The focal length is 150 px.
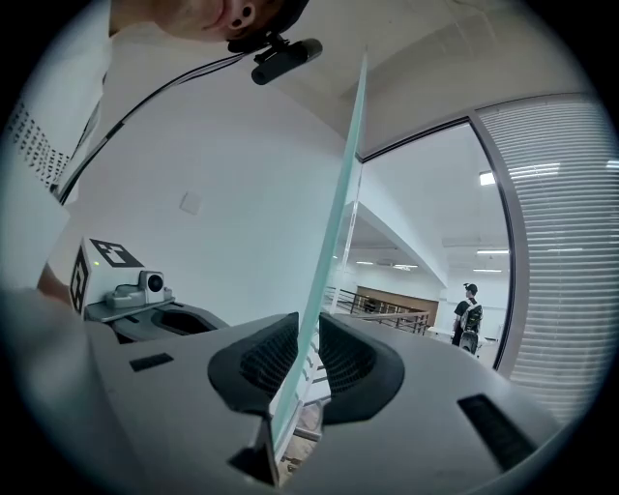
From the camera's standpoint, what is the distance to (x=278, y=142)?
0.723 metres

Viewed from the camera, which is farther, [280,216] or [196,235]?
[280,216]

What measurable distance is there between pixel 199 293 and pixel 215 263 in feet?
0.562

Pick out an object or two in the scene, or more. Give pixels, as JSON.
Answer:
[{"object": "person", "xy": [469, 314]}]

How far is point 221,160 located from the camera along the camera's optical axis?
0.587m

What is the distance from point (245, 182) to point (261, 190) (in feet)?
0.311

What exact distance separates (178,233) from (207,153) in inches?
15.85

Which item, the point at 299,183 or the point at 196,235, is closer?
the point at 196,235

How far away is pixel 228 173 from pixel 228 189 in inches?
3.30

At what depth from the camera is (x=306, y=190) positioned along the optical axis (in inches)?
33.70

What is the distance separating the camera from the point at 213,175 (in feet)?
1.904

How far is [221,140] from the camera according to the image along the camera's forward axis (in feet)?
1.865

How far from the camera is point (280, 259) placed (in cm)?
81.3

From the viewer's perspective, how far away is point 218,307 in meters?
0.646

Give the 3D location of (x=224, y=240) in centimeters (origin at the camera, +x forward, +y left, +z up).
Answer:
(64.5, 41.2, 2.8)

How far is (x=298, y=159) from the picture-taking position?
31.63 inches

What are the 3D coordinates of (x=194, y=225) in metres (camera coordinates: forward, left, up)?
(0.564, 0.528, 0.093)
